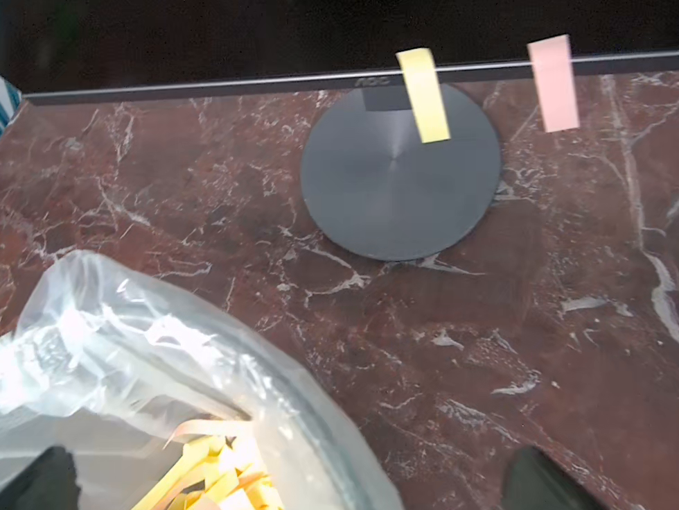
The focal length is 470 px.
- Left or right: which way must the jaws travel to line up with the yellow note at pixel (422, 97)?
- Right.
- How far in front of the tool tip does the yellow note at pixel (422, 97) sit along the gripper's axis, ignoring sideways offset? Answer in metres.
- Approximately 0.252 metres.
